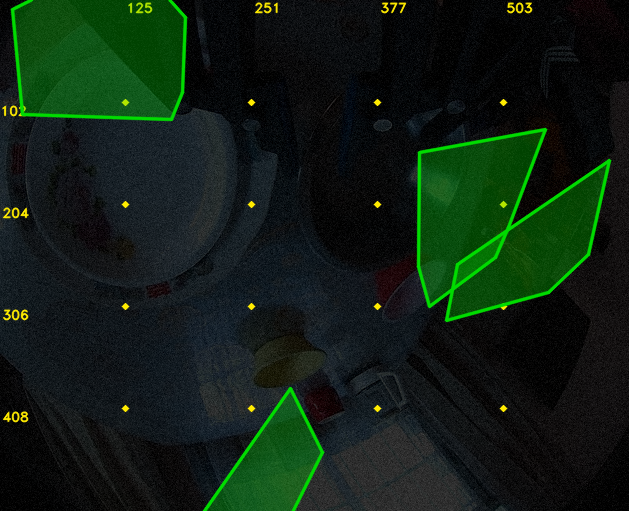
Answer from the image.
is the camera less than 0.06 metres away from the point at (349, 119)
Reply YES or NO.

NO

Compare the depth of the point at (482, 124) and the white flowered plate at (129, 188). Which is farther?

point at (482, 124)

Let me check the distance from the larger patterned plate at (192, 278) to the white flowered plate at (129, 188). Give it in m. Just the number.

0.079

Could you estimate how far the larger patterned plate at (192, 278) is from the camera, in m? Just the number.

0.157

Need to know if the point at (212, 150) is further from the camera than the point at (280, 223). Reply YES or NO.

NO

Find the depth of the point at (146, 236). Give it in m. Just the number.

0.140

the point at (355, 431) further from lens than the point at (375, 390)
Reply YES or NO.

YES

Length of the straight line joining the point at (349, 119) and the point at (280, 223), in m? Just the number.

0.143

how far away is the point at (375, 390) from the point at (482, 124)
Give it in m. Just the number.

0.711

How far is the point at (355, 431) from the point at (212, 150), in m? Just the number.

1.106

